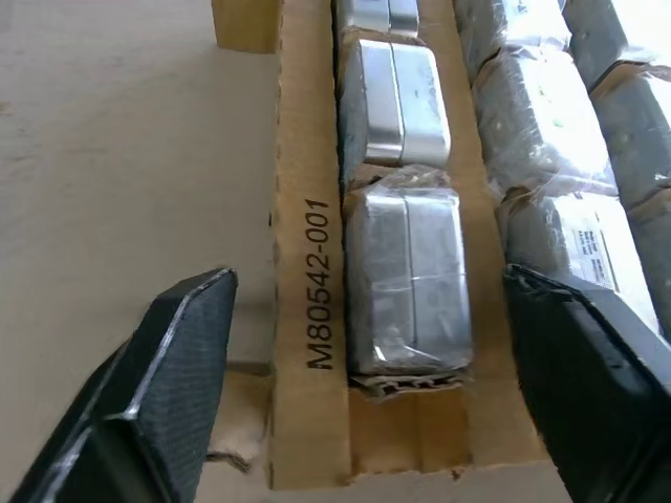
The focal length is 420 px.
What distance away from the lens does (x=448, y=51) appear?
0.144m

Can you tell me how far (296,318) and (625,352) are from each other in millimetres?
63

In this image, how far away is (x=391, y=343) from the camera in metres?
0.085

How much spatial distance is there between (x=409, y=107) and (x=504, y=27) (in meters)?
0.046

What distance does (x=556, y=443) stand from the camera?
74mm

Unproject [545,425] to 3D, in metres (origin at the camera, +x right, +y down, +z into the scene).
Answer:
(0.041, 0.033, 0.078)

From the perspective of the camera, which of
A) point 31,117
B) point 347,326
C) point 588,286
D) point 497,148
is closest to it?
point 588,286

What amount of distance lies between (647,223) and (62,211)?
0.188 m

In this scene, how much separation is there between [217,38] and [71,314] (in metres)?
0.122

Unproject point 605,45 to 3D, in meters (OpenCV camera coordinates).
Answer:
(0.087, -0.065, 0.131)

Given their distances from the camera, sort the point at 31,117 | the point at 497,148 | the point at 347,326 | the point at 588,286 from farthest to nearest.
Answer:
1. the point at 31,117
2. the point at 497,148
3. the point at 347,326
4. the point at 588,286

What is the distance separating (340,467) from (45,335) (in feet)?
0.330

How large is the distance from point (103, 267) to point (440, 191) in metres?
0.111

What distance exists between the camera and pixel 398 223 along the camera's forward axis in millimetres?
97

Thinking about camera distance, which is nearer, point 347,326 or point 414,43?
point 347,326

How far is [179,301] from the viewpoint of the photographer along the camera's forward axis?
73 millimetres

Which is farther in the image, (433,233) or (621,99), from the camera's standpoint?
(621,99)

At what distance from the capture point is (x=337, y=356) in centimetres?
9.4

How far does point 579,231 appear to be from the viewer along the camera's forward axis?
0.104 meters

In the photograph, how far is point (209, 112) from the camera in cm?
17.0

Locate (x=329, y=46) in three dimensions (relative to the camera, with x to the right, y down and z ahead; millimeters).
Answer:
(0, -66, 136)

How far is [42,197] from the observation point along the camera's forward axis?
0.147 meters

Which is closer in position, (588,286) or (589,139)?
(588,286)
